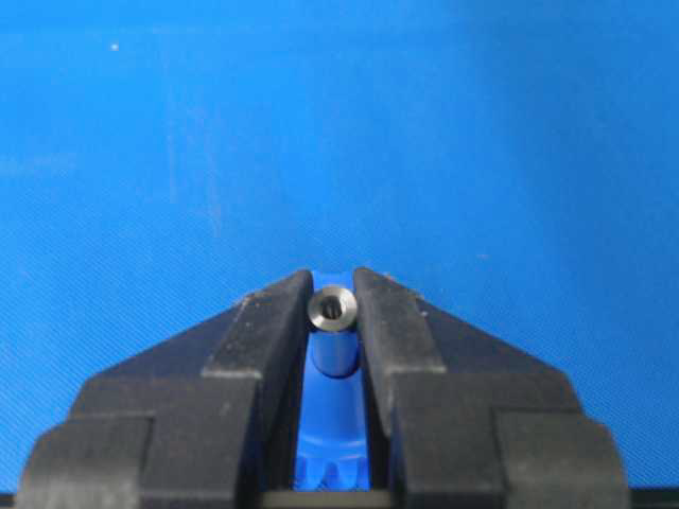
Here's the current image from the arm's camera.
Depth estimate for the shaft at x=332, y=310, please. No need to be exact.
roughly 13 centimetres
Estimate the true distance between the spot at pixel x=266, y=475 and the shaft at x=332, y=310. No need to be exact.
roughly 6 centimetres
How far away does the spot at pixel x=266, y=475 sit from the point where this was shot? No need to be exact.
roughly 8 centimetres
Under 10 centimetres from the camera, the spot at pixel x=117, y=222? Write 1 for yes and 0 for no.
0
